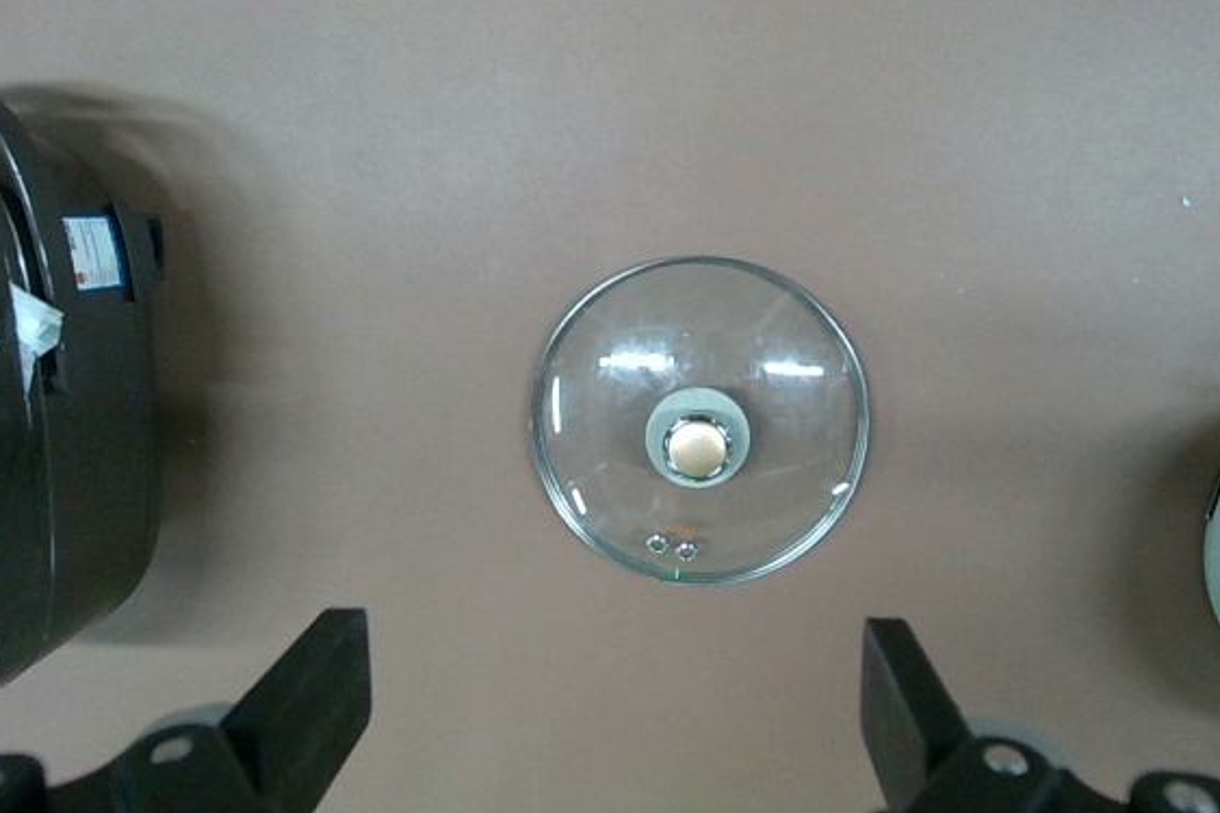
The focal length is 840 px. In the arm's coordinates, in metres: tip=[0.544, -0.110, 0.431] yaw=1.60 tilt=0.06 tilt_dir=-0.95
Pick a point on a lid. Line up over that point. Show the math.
Lid: at (698, 391)
Where the gripper would land: (684, 360)
Offset right in the image: about 0.010 m
Offset up in the image: about -0.018 m
Image right, in the arm's axes = (cos(yaw), sin(yaw)) = (cos(1.60), sin(1.60)) = (-0.029, 1.000)
Image up, in the arm's axes = (-sin(yaw), cos(yaw)) = (-1.000, -0.029)
Move = offset right * image right + offset up * image up = 0.010 * (-0.029, 1.000) + (-0.018) * (-1.000, -0.029) = (0.018, 0.011) m
Target = tip + move = (0.544, -0.110) + (0.018, 0.011) = (0.562, -0.099) m
Length of the move = sqrt(0.018^2 + 0.011^2) = 0.021 m
Lined up to begin with (within 0.02 m)? 0.021 >= 0.02, so no
